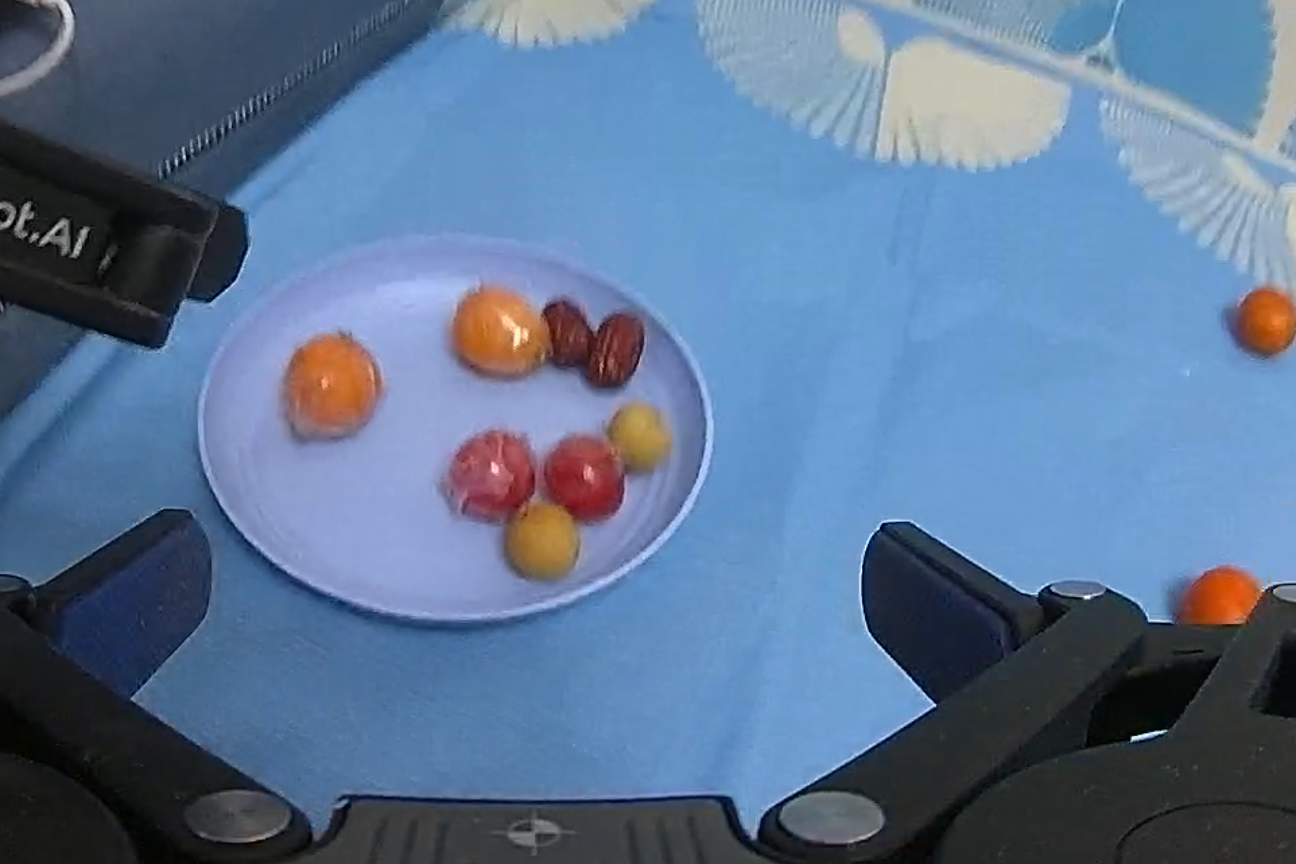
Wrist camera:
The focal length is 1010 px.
1. Which of the plate at pixel (354, 518) or the orange at pixel (332, 379) would leave less free room in a box after being packed?
The plate.
2. A gripper sweeps horizontally across the image from the left edge to the right edge. Which does it pass first, the orange at pixel (332, 379) or the yellow-green round fruit at pixel (542, 542)?
The orange.
3. If this picture were rotated 90 degrees clockwise, which of the orange at pixel (332, 379) or the yellow-green round fruit at pixel (542, 542) would be further left?
The yellow-green round fruit.
4. Suppose this picture is shown in a mirrored, selfie-style preview. Does the yellow-green round fruit at pixel (542, 542) appear on the left or right side of the orange at pixel (332, 379)?
Left.
5. Which would less easily pass through a narrow gap, the orange at pixel (332, 379) or the plate at pixel (354, 518)?
The plate.
